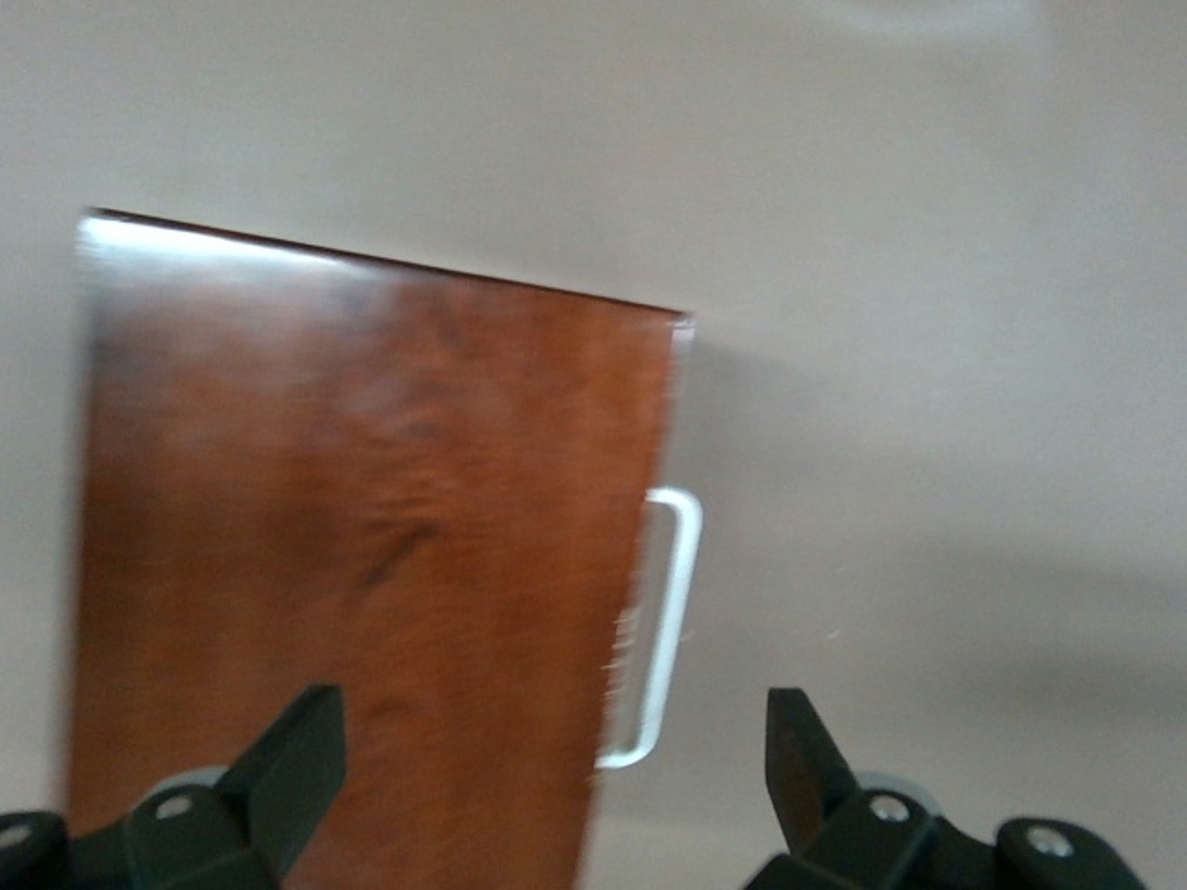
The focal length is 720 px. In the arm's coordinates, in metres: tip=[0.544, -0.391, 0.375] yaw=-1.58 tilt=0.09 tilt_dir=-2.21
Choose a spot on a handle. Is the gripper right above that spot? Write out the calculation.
Handle: at (664, 629)
Going straight down, the gripper lands at: (551, 537)
Error right in the picture ≈ 0.086 m
Error up in the picture ≈ -0.135 m
Picture right, in the arm's axes = (cos(yaw), sin(yaw)) = (cos(-1.58), sin(-1.58)) = (-0.009, -1.000)
Picture up, in the arm's axes = (-sin(yaw), cos(yaw)) = (1.000, -0.009)
Move = error right · picture right + error up · picture up = 0.086 · (-0.009, -1.000) + (-0.135) · (1.000, -0.009) = (-0.136, -0.085) m
Goal = tip + move = (0.544, -0.391) + (-0.136, -0.085) = (0.408, -0.476) m
Length of the move = √((-0.136)² + (-0.085)²) = 0.160 m
Lined up (within 0.02 m)? 0.160 ≥ 0.02, so no
